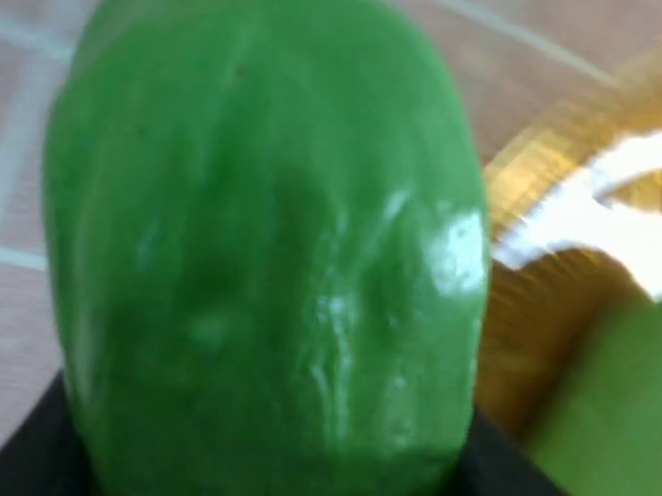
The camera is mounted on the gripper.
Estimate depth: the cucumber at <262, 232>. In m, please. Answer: 0.080 meters
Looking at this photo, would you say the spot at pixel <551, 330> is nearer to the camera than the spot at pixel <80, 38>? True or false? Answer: False
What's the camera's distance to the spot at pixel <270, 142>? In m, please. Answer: 0.081 meters
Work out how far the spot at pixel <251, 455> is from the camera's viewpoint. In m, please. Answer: 0.083 meters
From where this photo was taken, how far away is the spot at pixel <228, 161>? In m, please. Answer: 0.080 meters
